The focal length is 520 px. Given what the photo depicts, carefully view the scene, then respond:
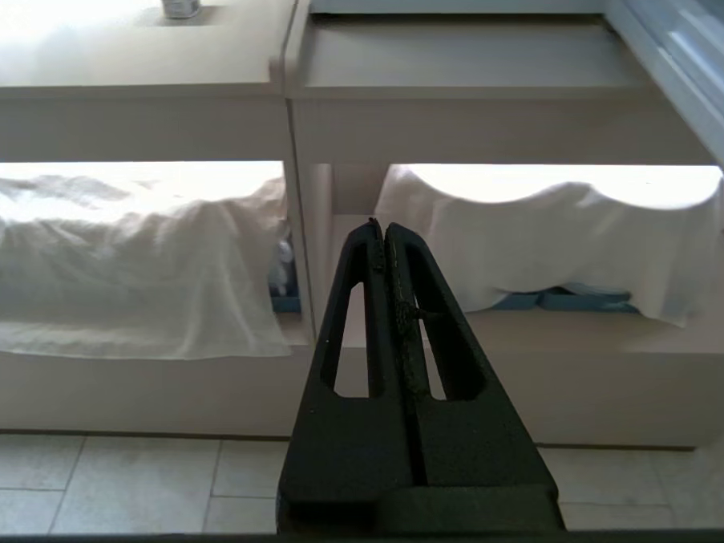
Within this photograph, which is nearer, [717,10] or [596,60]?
[717,10]

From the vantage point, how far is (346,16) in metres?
0.636

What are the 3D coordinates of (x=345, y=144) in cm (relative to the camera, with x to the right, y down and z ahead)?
(-2.0, -14.3, 58.9)

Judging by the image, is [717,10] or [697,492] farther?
[697,492]

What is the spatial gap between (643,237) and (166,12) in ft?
2.452

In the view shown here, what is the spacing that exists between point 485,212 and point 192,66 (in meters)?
0.468

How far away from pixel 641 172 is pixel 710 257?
0.648ft

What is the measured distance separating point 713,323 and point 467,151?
65.5 centimetres

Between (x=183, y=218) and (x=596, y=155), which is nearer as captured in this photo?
(x=596, y=155)

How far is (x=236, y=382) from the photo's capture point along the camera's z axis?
998 millimetres

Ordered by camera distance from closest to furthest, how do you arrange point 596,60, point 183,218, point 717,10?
point 717,10 → point 596,60 → point 183,218

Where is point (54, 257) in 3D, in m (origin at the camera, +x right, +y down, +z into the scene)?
(-0.530, -0.025, 0.873)

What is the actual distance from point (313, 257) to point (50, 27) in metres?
0.441

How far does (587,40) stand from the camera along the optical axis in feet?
1.954

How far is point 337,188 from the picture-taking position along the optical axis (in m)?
1.083

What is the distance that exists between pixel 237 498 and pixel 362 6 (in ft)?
3.244

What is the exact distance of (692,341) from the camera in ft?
3.027

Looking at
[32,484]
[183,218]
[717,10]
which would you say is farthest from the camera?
[32,484]

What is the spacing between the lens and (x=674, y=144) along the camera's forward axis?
22.99 inches

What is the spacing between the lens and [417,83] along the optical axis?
53.3 cm

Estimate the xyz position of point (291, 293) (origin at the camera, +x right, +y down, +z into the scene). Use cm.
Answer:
(-12.7, 3.8, 92.5)

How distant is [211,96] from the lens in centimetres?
54.3

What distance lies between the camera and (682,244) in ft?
2.656
